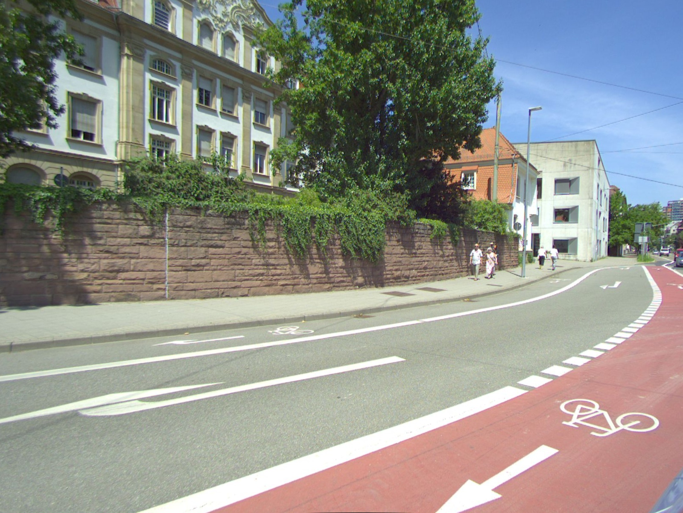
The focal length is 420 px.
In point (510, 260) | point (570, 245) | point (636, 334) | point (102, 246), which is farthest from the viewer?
point (570, 245)

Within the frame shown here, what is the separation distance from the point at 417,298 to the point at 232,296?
5244 mm

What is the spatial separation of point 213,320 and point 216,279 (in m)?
3.04

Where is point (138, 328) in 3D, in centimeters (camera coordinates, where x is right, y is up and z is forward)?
(-359, -122, 771)

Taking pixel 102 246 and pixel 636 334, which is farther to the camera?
pixel 102 246

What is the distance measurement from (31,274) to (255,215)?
5.15m

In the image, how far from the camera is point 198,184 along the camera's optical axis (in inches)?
453

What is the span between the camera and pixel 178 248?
1088cm

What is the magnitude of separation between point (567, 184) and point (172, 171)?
1941 inches

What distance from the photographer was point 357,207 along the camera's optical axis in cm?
1403

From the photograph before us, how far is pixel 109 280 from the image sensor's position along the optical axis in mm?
10213

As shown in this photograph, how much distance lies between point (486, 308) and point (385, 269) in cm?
469

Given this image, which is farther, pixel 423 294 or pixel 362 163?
pixel 362 163

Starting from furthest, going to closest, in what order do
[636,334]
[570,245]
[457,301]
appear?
[570,245], [457,301], [636,334]

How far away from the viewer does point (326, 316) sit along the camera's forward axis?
32.4 ft

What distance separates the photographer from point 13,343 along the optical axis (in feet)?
21.8

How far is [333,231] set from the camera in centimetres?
1345

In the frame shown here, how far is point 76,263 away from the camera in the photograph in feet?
32.5

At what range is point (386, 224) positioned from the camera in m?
15.1

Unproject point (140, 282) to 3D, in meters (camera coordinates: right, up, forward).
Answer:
(-4.86, -0.60, 10.51)

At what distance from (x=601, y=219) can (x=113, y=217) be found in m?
64.0

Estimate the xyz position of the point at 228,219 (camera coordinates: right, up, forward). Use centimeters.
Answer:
(-302, 95, 1147)

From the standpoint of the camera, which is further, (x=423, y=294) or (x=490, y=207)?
(x=490, y=207)
